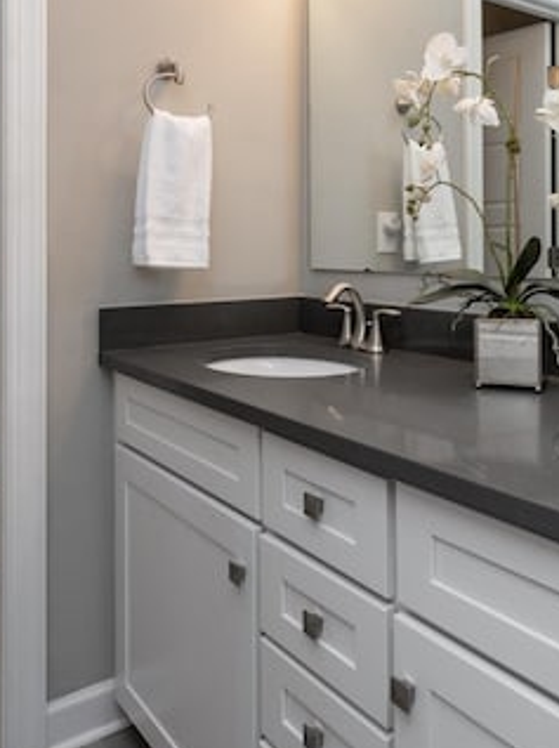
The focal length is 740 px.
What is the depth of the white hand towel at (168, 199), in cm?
162.1
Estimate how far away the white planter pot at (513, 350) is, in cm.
121.0
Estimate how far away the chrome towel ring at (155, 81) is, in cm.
169.1
